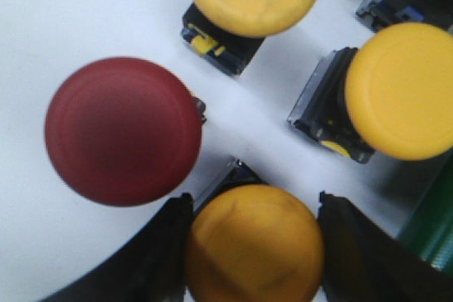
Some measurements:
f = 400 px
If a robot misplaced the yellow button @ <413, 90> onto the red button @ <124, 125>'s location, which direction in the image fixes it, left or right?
Right.
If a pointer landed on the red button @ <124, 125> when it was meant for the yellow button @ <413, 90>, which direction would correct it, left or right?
Right.
